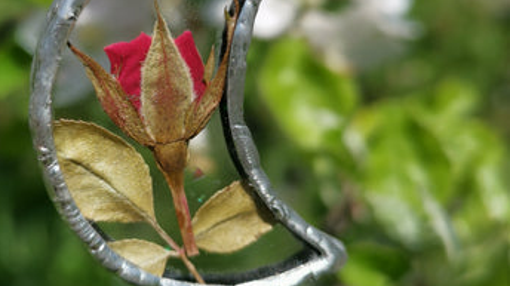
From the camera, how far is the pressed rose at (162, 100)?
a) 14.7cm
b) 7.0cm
a) 14.7cm
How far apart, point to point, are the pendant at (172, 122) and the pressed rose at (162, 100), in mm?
3mm
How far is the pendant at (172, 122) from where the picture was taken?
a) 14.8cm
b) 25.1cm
a) 14.8cm
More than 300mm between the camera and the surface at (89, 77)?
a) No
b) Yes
a) No
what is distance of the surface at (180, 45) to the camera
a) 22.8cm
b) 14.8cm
b) 14.8cm
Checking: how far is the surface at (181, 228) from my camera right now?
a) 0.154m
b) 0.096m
a) 0.154m
